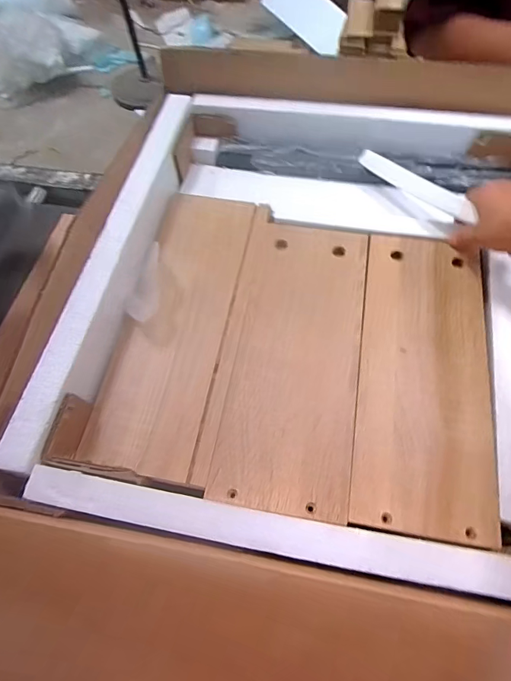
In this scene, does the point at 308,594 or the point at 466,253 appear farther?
the point at 466,253

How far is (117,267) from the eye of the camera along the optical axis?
0.40 metres

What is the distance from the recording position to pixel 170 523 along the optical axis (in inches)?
10.94

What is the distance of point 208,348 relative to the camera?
39.9 centimetres

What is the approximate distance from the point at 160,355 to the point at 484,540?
313mm

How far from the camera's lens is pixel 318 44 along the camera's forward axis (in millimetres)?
2302

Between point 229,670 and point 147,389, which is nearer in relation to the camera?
point 229,670

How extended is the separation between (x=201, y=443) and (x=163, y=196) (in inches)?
11.33

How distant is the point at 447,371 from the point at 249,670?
28.0 cm

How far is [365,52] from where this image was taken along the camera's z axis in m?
1.83

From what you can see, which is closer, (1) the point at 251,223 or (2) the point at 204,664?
(2) the point at 204,664

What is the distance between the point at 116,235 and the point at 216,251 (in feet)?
0.35

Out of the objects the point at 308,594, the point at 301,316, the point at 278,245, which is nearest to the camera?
the point at 308,594

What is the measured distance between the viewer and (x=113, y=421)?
36.5 cm

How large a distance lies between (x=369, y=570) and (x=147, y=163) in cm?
44.4

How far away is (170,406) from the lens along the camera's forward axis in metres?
0.37

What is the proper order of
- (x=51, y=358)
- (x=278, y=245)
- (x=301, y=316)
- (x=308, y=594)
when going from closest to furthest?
(x=308, y=594)
(x=51, y=358)
(x=301, y=316)
(x=278, y=245)

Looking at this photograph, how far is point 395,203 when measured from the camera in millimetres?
468

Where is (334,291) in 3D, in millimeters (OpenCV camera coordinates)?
(83, -52, 425)

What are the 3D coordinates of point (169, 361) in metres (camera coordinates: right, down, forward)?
(-0.082, 0.020, 0.394)

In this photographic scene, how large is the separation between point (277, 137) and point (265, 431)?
371mm

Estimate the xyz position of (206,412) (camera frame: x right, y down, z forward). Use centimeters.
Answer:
(-4.4, 6.5, 37.0)

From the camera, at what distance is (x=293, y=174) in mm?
503
